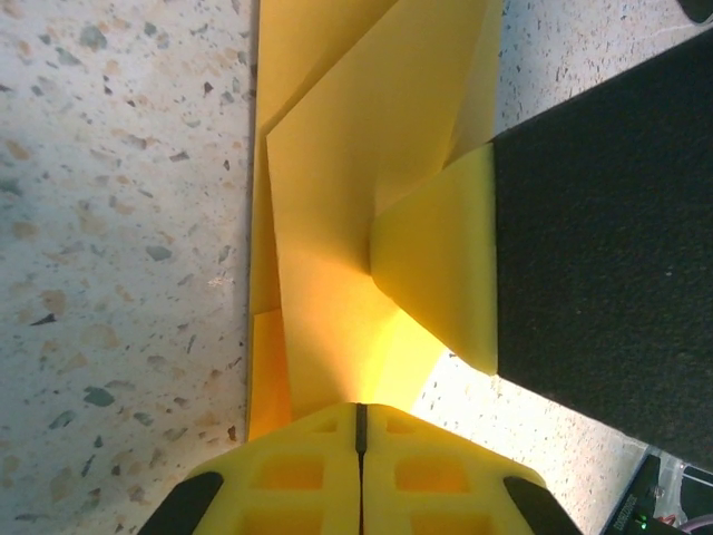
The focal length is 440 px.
(1) Next, the distance between the surface at (242, 247) and the surface at (546, 361).
Solution: Approximately 60 mm
(2) which one closer to camera, the surface at (296, 390) or the surface at (460, 453)?
Solution: The surface at (460, 453)
(3) Which is nearest the camera out of the surface at (496, 456) and the surface at (568, 485)?
Solution: The surface at (496, 456)
(4) From the camera, how far is the surface at (242, 247)?
Solution: Approximately 89 mm
(5) Estimate the distance from the camera to the surface at (469, 172).
Solution: Approximately 66 mm
